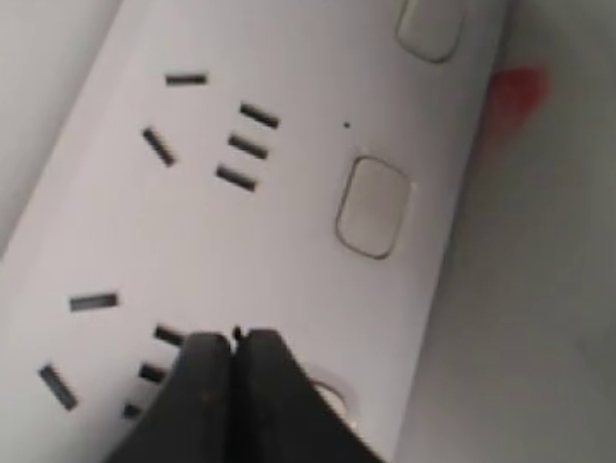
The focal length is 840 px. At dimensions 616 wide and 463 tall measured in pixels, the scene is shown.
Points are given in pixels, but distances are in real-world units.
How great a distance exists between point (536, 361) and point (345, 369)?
0.220 feet

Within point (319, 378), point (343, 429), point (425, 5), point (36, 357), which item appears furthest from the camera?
point (425, 5)

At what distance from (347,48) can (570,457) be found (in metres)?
0.105

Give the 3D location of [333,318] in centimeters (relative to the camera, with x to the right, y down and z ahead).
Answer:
(0.5, 1.6, 15.7)

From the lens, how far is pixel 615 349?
212 mm

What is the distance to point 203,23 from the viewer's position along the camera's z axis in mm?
162

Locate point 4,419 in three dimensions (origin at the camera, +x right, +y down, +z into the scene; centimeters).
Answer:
(-4.6, 2.9, 12.6)

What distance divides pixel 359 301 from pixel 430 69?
0.177 ft

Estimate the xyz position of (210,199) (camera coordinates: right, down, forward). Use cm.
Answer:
(-1.8, -0.6, 15.2)

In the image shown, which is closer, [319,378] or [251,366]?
[251,366]

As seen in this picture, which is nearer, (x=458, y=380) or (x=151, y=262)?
(x=151, y=262)

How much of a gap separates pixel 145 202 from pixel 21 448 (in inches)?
1.81

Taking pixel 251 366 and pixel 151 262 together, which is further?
pixel 151 262

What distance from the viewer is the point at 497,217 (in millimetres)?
211

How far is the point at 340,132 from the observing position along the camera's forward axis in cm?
16.8

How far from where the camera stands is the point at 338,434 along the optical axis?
0.290ft

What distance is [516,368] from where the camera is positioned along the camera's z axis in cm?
20.2

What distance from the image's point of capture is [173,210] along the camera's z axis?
14.8 cm

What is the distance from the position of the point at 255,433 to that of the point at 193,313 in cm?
5.7

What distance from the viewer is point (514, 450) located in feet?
0.643

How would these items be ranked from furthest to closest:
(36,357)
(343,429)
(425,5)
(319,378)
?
(425,5)
(319,378)
(36,357)
(343,429)

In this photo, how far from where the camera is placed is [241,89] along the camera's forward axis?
160 mm

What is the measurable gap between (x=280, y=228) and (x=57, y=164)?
4.3 centimetres
